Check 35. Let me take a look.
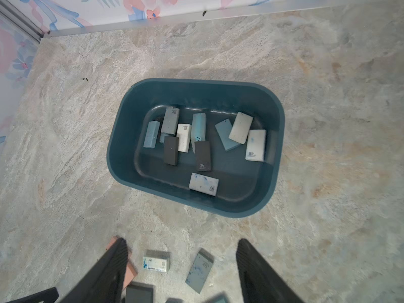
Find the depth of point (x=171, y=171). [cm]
29.3
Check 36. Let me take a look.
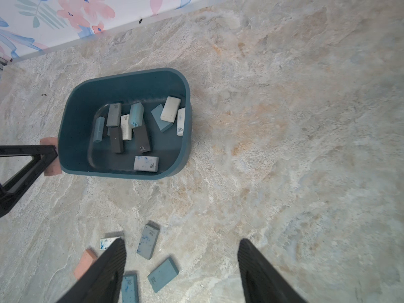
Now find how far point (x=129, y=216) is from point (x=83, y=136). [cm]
18.1
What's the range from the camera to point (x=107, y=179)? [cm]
31.3
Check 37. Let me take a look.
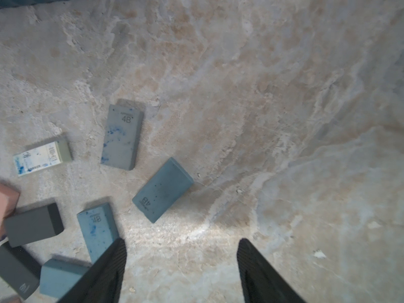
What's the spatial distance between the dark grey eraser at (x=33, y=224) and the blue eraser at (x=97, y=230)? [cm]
5.7
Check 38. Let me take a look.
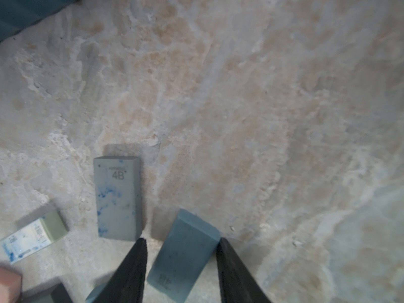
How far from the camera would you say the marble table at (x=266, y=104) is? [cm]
8.9
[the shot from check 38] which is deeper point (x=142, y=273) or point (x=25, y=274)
point (x=25, y=274)
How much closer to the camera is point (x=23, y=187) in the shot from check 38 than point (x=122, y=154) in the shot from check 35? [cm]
17.5
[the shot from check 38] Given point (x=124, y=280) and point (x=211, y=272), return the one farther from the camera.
point (x=211, y=272)
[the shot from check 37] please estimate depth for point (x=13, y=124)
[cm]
13.1
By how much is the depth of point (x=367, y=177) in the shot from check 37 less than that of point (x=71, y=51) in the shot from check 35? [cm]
28.3
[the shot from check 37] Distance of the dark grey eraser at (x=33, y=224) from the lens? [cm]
12.7
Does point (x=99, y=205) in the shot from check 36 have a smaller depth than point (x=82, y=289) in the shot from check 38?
No
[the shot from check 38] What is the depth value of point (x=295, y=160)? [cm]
9.1
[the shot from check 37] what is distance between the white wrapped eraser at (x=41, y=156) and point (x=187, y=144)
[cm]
11.6
